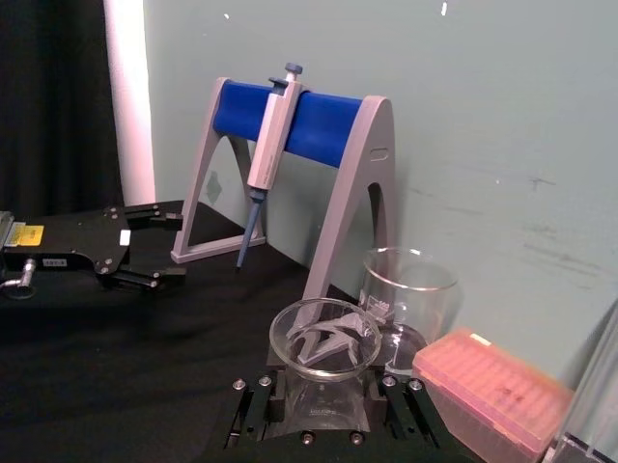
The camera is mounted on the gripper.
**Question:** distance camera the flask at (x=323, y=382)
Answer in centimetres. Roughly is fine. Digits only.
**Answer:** 14

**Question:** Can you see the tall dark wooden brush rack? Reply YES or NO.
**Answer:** NO

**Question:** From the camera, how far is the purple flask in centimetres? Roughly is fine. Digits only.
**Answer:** not in view

